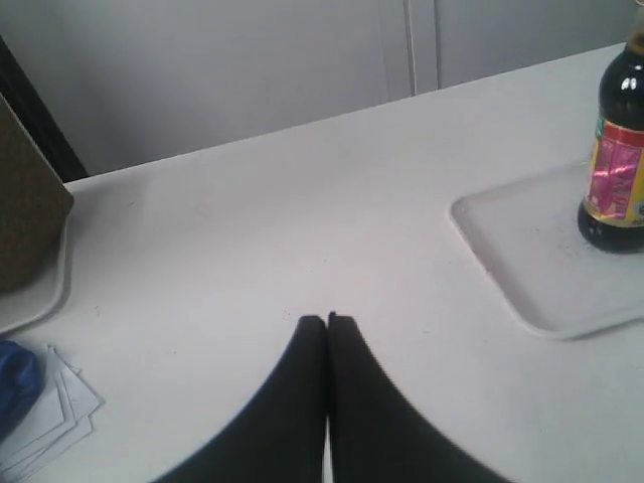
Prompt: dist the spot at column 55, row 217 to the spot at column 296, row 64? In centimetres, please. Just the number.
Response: 67.4

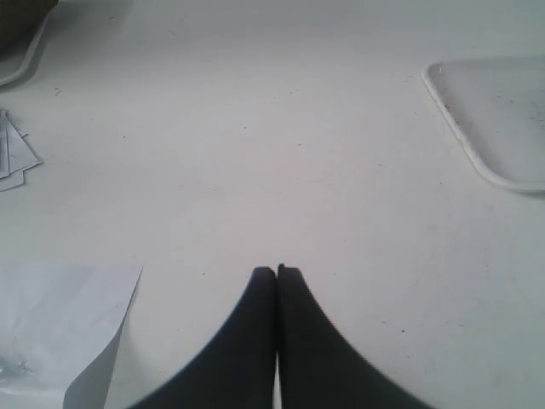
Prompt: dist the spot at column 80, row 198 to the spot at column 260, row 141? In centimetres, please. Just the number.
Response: 15.6

